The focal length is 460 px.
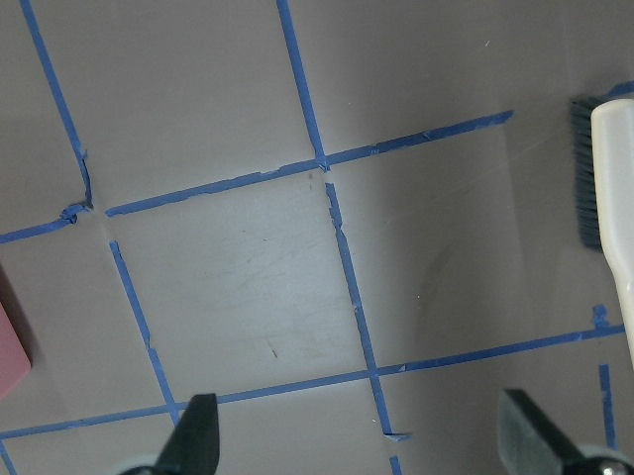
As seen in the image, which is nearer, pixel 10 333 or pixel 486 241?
pixel 486 241

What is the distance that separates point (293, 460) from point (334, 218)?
300 millimetres

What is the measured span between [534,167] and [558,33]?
120 mm

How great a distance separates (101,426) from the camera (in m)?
0.555

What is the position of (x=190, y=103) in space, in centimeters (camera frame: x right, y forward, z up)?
(-12.6, 44.9, 13.3)

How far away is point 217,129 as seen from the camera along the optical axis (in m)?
0.454

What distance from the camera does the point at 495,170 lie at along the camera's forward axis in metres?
0.443

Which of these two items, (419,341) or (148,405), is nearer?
(419,341)

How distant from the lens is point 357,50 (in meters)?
0.426

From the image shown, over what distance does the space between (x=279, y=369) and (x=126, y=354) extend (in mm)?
178

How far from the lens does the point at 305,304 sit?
49.4 cm

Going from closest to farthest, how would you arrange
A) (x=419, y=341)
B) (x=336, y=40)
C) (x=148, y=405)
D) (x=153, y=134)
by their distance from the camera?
(x=336, y=40)
(x=153, y=134)
(x=419, y=341)
(x=148, y=405)

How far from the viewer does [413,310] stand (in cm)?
48.7

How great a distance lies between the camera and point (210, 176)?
18.37 inches

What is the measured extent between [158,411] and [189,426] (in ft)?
1.555

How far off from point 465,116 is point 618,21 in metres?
0.151

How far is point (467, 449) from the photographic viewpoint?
525 millimetres

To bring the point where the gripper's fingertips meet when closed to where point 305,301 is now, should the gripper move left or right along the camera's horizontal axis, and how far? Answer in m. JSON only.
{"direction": "left", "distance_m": 0.028}

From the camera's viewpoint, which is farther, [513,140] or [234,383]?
[234,383]

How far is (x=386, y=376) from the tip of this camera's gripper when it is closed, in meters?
0.367

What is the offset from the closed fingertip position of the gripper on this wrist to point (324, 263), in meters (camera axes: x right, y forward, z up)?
(-0.008, 0.321, 0.032)

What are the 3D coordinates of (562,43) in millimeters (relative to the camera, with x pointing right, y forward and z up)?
(217, 411, 176)

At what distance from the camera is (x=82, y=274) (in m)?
0.505

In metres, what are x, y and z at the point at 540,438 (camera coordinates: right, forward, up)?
(0.056, 0.117, -0.051)

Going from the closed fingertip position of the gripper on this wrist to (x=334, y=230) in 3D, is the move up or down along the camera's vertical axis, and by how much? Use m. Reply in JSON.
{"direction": "up", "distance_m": 0.067}

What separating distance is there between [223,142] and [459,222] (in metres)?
0.248

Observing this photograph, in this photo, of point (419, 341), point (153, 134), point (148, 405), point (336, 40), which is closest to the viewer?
point (336, 40)
